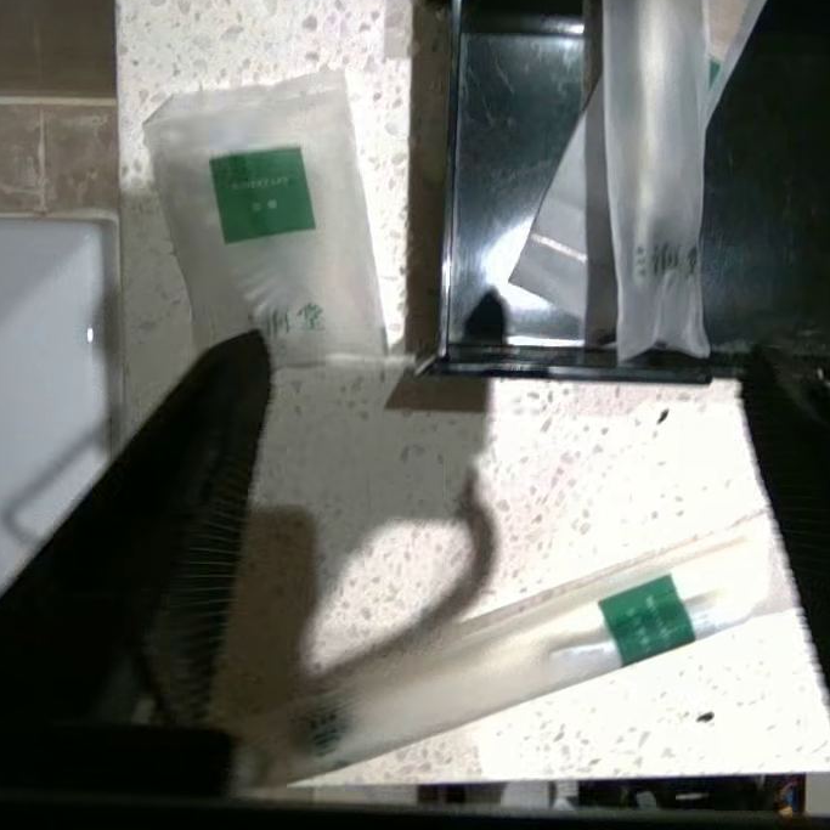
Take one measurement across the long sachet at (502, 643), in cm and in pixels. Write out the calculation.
Real size ≈ 3.2 cm
Edge pixels: (492, 613), (523, 700)
Size in the image = √((523 - 492)² + (700 - 613)²) = 92 px
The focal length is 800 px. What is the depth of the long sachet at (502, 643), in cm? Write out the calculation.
Depth = focal length × real size / size in the image = 800 × 3.2 / 92 = 27.8 cm
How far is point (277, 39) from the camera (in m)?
0.26
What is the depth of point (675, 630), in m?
0.28
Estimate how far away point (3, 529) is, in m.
0.50
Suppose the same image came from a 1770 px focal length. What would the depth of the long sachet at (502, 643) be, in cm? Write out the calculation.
Depth = focal length × real size / size in the image = 1770 × 3.2 / 92 = 61.6 cm
